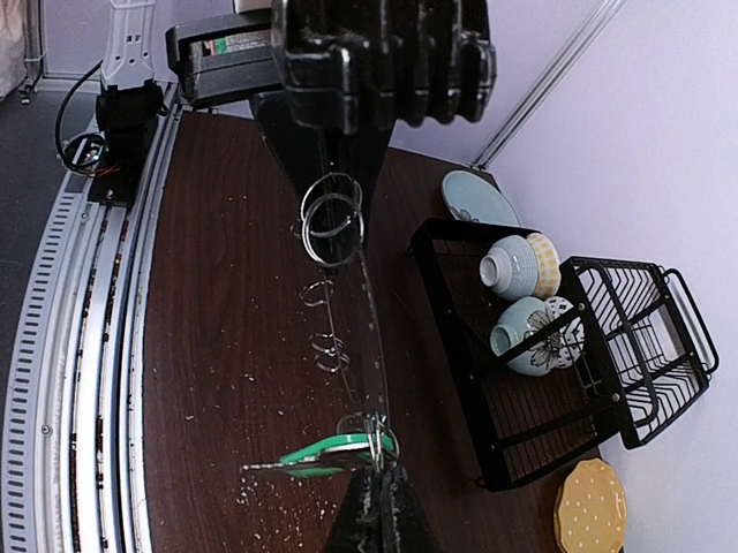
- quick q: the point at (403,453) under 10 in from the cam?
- no
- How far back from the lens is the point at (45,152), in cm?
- 42 cm
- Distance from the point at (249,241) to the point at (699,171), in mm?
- 704 mm
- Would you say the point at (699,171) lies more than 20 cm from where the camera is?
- yes
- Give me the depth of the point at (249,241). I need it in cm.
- 51 cm
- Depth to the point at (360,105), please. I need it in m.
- 0.05 m
